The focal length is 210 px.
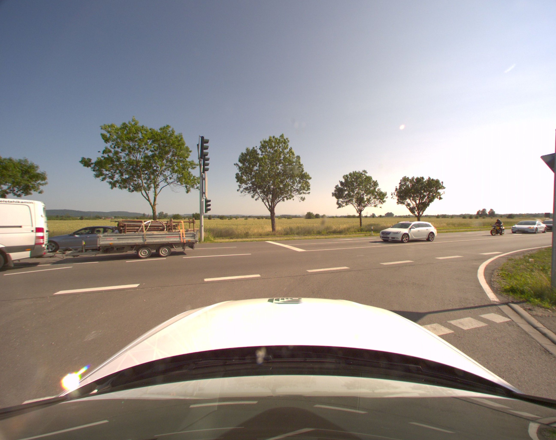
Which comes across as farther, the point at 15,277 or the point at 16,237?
the point at 16,237

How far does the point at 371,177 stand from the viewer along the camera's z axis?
32837 mm

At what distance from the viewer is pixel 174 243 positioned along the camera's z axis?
9.71 meters

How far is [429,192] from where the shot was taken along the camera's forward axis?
3611cm

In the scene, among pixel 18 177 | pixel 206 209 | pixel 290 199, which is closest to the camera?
pixel 206 209

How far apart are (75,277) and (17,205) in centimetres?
369

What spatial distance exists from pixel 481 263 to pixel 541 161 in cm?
438

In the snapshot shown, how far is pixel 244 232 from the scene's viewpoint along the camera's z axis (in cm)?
2773

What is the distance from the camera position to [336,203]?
3468cm

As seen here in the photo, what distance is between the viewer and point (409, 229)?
14.8 metres

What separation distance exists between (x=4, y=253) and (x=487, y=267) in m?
15.4

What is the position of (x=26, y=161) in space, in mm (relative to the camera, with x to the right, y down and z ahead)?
(-26377, -5843, 21485)

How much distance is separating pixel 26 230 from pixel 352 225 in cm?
3800

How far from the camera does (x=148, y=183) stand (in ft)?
84.9

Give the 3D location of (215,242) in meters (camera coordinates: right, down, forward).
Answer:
(-5.44, 1.89, 17.06)

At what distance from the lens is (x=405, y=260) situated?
7989mm

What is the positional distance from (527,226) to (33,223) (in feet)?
130

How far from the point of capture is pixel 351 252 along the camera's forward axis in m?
10.4

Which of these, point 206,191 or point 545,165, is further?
point 206,191

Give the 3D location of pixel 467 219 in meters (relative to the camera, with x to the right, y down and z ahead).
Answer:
(51.25, 0.28, 57.50)

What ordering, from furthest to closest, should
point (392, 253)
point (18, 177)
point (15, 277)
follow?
point (18, 177) → point (392, 253) → point (15, 277)

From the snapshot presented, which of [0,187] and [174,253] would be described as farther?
[0,187]

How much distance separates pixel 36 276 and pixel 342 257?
32.8 ft
